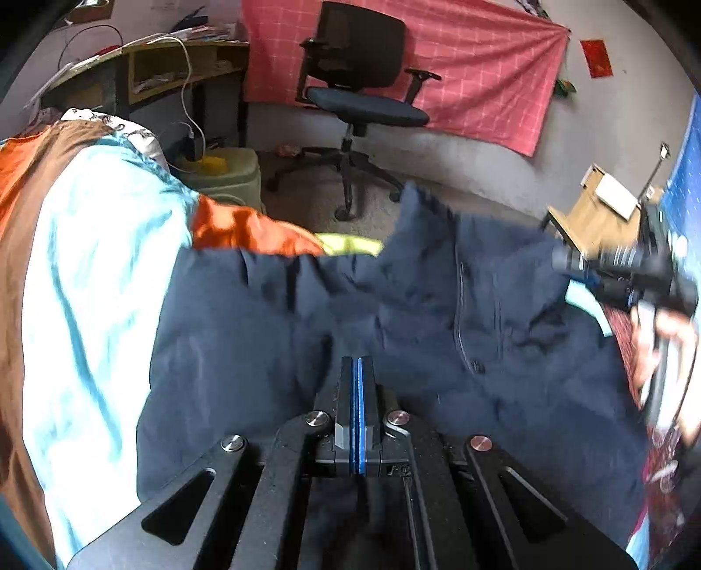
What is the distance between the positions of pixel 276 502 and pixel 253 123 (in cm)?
167.6

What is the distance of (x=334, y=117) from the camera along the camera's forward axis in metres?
1.248

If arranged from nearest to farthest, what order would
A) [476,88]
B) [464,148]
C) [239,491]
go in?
[239,491] → [476,88] → [464,148]

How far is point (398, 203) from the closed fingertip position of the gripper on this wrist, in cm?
131.7

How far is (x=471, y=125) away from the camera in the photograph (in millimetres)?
1278

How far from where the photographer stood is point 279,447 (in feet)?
0.208

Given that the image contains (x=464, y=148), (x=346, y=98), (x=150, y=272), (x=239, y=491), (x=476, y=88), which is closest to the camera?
(x=239, y=491)

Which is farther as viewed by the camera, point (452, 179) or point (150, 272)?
point (452, 179)

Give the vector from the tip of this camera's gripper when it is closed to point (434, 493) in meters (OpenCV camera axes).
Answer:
(0.019, 0.011, -0.083)

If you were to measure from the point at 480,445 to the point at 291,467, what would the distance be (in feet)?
0.174

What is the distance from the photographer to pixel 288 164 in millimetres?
1323

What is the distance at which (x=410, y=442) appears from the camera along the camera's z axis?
6.7 centimetres

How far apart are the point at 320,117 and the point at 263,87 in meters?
0.369

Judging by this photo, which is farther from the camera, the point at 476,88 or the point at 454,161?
the point at 454,161

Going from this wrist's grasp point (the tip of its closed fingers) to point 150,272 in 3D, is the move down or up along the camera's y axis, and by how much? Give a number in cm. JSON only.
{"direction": "up", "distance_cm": 5.2}

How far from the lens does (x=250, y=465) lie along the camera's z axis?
6.2 cm

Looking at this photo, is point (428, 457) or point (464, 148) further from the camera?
point (464, 148)

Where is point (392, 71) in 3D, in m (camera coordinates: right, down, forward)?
(0.195, -1.089, 0.956)

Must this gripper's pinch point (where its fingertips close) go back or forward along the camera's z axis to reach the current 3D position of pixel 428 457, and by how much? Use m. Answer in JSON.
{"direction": "back", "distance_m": 0.070}

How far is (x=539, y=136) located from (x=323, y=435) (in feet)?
6.872

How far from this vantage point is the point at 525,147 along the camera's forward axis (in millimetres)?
1309

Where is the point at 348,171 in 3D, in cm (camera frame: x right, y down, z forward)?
(-1.6, -56.2, 113.1)

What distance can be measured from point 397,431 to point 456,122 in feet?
5.631

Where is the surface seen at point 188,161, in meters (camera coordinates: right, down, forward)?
(-0.417, -0.340, 0.526)

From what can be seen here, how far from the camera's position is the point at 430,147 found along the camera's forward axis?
4.678 feet

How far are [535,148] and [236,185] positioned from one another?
74.49 inches

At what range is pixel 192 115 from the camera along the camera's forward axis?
1.078m
